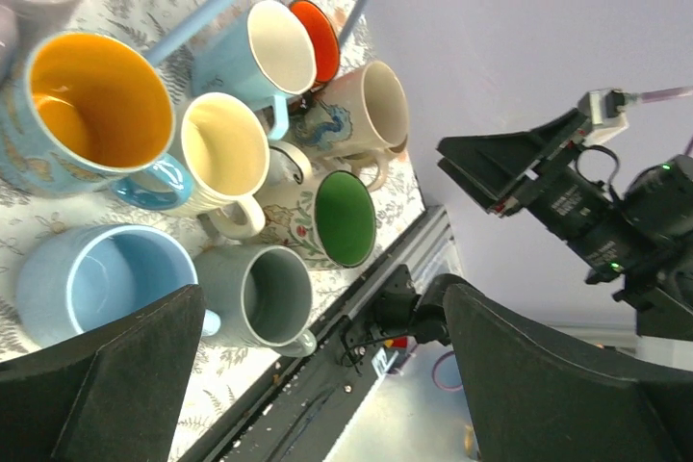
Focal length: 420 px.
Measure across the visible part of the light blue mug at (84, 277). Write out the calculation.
Physical size ≈ 11.8 cm
Endpoints: (16, 306), (175, 240)
Size in pixels = √((175 − 16)² + (306 − 240)²) = 172 px
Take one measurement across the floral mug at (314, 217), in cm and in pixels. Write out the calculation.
Physical size ≈ 8.9 cm
Endpoints: (306, 264), (322, 175)
Size in pixels = √((322 − 306)² + (264 − 175)²) = 90 px
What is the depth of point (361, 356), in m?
0.591
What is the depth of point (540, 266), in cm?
81.3
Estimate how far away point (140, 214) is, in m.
0.370
